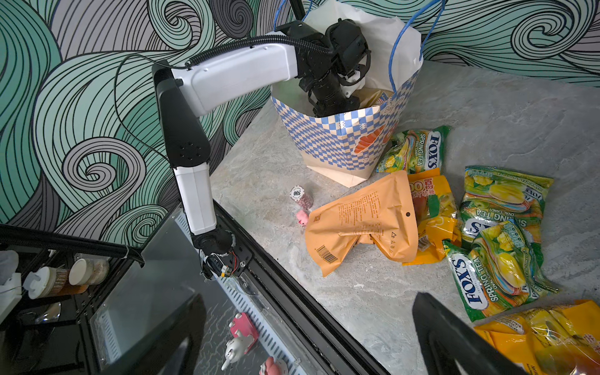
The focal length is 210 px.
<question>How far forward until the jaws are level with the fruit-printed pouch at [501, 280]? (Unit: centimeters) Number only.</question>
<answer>18.7</answer>
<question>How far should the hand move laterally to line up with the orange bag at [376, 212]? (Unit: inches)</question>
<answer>5.6 right</answer>
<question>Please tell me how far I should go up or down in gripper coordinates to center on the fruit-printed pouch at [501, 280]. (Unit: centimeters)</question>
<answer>21.1 down</answer>
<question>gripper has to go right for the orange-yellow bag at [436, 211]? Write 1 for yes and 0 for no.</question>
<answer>1</answer>
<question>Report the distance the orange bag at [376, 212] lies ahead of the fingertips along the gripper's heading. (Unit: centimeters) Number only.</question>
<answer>29.7</answer>
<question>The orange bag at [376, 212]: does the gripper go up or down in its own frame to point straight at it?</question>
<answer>down</answer>
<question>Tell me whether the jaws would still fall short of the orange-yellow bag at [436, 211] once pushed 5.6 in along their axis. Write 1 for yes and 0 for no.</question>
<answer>1</answer>
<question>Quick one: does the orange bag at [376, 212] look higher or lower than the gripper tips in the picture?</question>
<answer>higher</answer>
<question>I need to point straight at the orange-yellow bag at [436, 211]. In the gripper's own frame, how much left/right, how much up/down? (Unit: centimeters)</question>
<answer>25.1 right, 14.1 down</answer>
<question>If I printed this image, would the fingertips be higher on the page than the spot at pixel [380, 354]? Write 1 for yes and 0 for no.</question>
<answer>1</answer>
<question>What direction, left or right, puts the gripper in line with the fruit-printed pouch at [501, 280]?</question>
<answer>right</answer>
